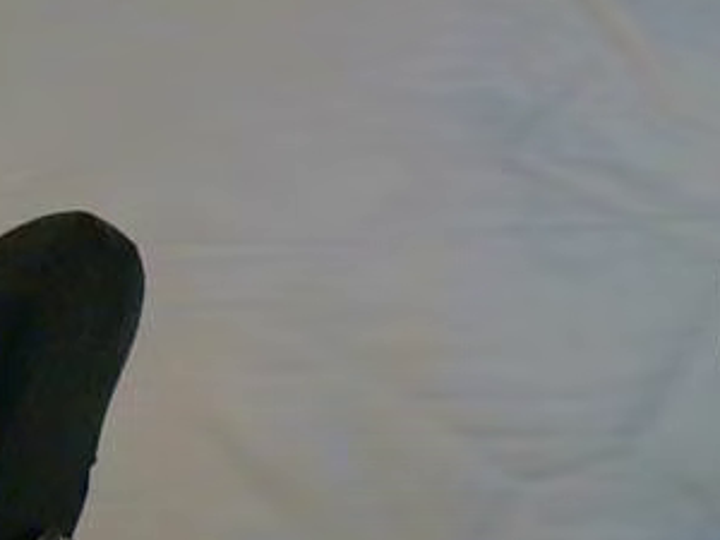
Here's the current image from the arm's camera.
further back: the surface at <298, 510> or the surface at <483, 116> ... the surface at <483, 116>
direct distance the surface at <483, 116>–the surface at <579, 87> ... 1.8 inches
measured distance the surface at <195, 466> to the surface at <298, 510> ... 1.4 inches
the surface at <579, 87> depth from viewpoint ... 16.4 inches
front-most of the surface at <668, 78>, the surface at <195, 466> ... the surface at <195, 466>
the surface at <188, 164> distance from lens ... 15.7 inches
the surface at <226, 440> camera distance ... 12.3 inches
